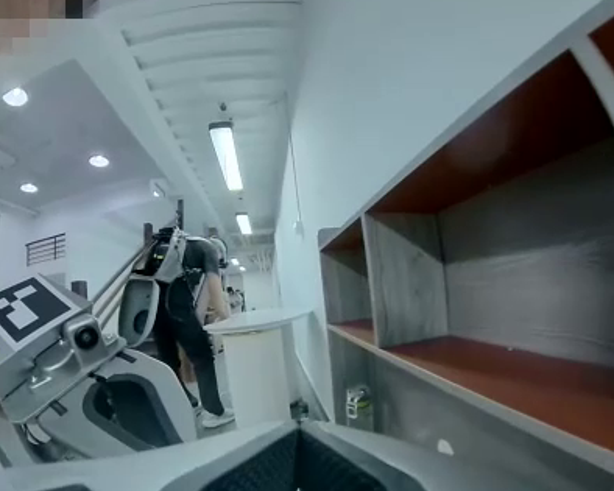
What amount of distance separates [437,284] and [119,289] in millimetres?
4028

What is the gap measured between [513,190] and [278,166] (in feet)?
9.430

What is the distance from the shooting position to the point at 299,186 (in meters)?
1.687

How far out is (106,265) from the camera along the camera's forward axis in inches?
112.14

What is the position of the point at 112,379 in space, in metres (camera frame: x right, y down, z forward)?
(-0.135, 0.084, 0.115)

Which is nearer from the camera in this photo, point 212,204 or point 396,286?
point 396,286

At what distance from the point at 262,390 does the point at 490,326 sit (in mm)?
969

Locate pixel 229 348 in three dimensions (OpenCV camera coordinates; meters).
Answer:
(-0.345, 0.444, 0.932)

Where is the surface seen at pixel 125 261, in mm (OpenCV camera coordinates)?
(-2956, 130, 3287)

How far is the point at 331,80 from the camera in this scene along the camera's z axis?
0.862 meters

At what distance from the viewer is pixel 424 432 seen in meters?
0.329

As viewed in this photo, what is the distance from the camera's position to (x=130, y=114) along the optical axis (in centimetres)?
149.9

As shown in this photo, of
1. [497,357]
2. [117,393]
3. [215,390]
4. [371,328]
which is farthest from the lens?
[215,390]

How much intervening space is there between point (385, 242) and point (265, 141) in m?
2.553

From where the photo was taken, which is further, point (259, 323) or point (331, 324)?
point (259, 323)

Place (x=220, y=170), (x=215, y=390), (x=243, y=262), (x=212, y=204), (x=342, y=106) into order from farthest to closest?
(x=243, y=262)
(x=212, y=204)
(x=220, y=170)
(x=215, y=390)
(x=342, y=106)

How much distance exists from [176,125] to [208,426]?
2.584 meters

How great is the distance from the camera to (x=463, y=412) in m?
0.253

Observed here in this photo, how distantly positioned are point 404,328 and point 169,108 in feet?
7.982

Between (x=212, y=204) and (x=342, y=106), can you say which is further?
(x=212, y=204)

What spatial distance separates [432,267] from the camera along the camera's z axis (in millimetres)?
342

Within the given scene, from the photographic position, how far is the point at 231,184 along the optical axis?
270.5cm

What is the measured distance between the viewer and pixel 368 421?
485mm
